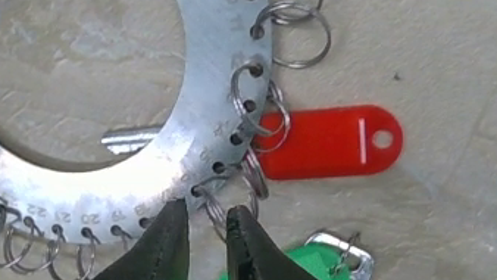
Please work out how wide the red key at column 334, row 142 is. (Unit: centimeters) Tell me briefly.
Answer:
My estimate is 2.1 cm.
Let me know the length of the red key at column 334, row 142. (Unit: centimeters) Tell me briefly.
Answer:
That's around 4.5 cm.
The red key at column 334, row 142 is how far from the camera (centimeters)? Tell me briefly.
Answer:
The camera is 18.0 cm from the red key at column 334, row 142.
